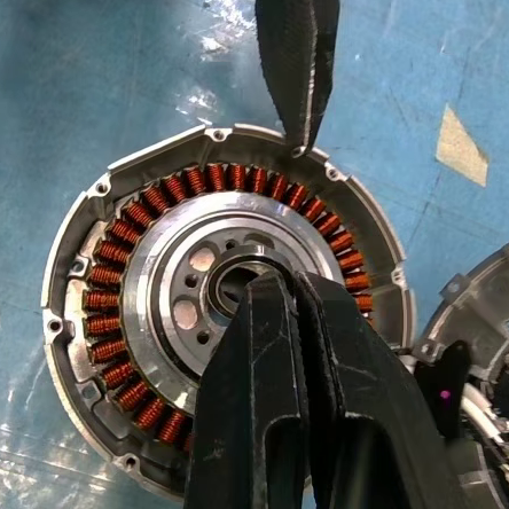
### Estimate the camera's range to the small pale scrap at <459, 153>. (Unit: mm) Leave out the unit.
182

